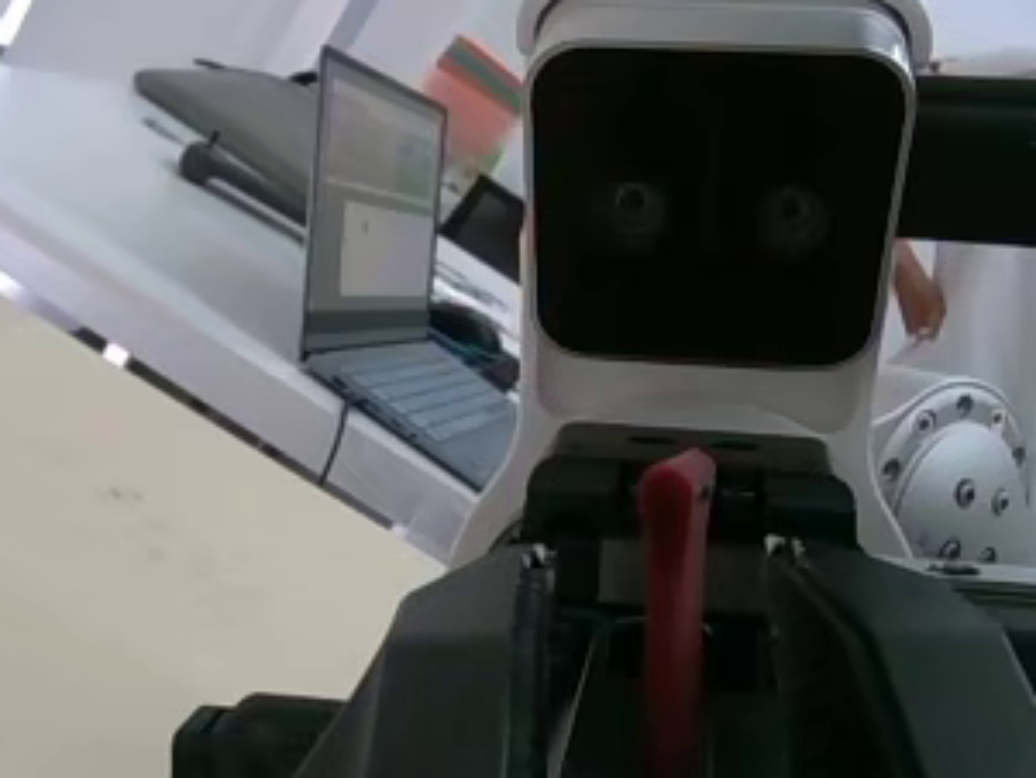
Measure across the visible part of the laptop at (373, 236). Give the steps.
Actual size ≈ 31.0 cm
Edge pixels: (328, 50), (425, 451)
Size in the image = sqrt((425 - 328)^2 + (451 - 50)^2) = 413 px
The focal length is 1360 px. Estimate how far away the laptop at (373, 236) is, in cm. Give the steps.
Distance = focal length * actual size / size in the image = 1360 * 31.0 / 413 = 102.1 cm
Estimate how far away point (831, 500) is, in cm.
16.1
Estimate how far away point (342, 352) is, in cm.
104.0
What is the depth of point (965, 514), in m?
0.28
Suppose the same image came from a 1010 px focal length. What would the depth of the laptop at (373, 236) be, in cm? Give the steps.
Distance = focal length * actual size / size in the image = 1010 * 31.0 / 413 = 75.8 cm
